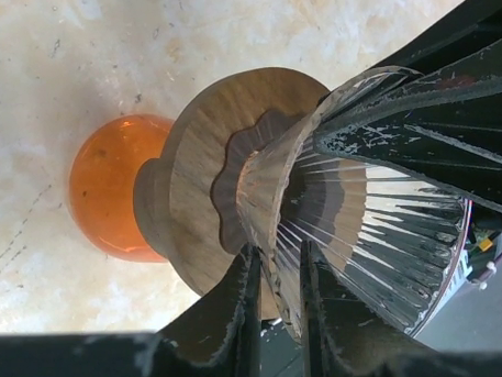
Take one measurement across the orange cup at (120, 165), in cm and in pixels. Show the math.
True size ≈ 8.5 cm
Opposite edges: (115, 257), (123, 116)
Apparent size = sqrt((123 - 115)^2 + (257 - 116)^2) = 141 px
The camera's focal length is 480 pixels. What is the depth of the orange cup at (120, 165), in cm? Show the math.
Distance = focal length * true size / apparent size = 480 * 8.5 / 141 = 28.9 cm
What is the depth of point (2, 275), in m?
0.254
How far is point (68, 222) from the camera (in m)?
0.274
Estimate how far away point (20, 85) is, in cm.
25.3
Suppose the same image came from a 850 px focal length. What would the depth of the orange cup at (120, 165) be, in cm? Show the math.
Distance = focal length * true size / apparent size = 850 * 8.5 / 141 = 51.2 cm
